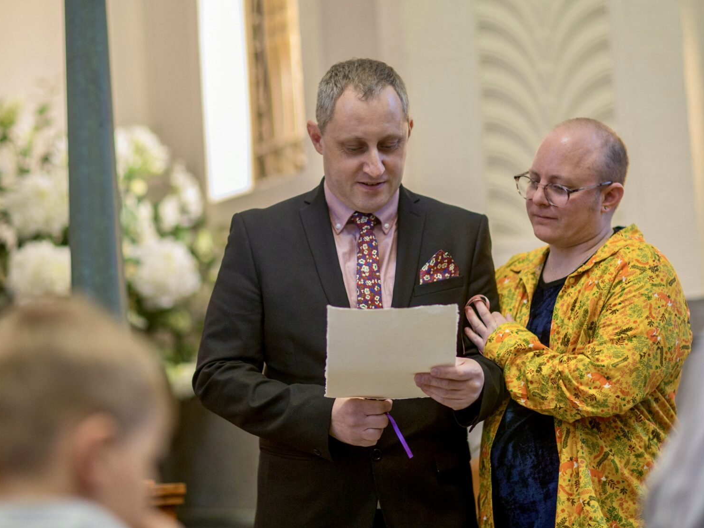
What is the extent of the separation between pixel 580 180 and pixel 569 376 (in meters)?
0.52

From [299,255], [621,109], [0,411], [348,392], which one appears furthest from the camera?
[621,109]

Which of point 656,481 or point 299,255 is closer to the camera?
point 656,481

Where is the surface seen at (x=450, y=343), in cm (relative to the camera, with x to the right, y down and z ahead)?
(21, 17, 215)

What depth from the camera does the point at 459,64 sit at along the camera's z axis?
4376mm

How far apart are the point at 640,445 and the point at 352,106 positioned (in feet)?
3.48

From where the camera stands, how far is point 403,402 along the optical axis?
2.51 m

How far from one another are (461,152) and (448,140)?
0.08 metres

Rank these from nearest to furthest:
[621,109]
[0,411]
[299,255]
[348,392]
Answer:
[0,411]
[348,392]
[299,255]
[621,109]

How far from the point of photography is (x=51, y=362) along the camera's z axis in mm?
1158

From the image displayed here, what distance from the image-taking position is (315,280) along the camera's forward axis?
256 centimetres

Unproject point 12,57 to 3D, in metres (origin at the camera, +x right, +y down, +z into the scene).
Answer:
(-1.99, -1.20, 6.00)

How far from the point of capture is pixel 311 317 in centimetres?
252

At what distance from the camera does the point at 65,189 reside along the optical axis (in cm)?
469

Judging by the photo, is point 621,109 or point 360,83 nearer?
point 360,83

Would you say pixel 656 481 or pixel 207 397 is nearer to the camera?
pixel 656 481

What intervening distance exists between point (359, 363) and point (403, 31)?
250cm

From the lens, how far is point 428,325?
212cm

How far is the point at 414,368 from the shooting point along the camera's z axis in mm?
2176

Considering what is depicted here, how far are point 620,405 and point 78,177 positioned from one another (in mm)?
1299

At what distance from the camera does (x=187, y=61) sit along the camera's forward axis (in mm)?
6206

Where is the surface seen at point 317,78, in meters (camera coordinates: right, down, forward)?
(-0.16, -0.86, 4.74)

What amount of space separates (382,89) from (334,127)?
6.0 inches
